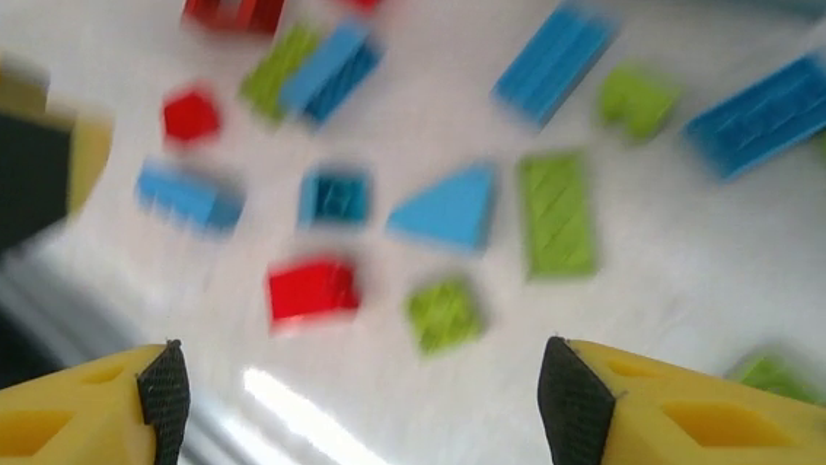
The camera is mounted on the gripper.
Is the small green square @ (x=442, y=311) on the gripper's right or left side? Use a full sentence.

With respect to the fingers, the small green square @ (x=442, y=311) is located on the right.

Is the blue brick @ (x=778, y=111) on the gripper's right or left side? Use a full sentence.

With respect to the fingers, the blue brick @ (x=778, y=111) is located on the right.

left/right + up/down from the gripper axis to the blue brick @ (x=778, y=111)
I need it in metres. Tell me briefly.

It's 0.190 m right and 0.022 m down.

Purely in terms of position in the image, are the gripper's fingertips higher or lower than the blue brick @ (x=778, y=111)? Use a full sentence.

In the image, the gripper's fingertips appear lower than the blue brick @ (x=778, y=111).

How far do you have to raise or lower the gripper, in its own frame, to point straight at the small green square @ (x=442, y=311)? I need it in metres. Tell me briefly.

Shift 0.126 m down.

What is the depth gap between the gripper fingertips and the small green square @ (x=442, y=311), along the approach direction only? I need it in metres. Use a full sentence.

The approach depth from the fingertips to the small green square @ (x=442, y=311) is about 0.158 m.

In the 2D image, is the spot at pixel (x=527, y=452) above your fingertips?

No.

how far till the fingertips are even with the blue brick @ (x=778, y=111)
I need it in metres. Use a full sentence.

The axial distance from the jaws to the blue brick @ (x=778, y=111) is 0.172 m.

